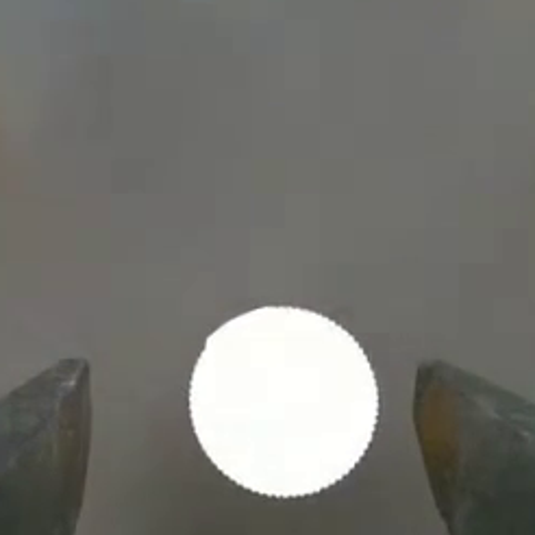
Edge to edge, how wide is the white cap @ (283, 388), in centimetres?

Maybe 2.7 cm.

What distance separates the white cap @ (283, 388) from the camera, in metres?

Close to 0.103 m.

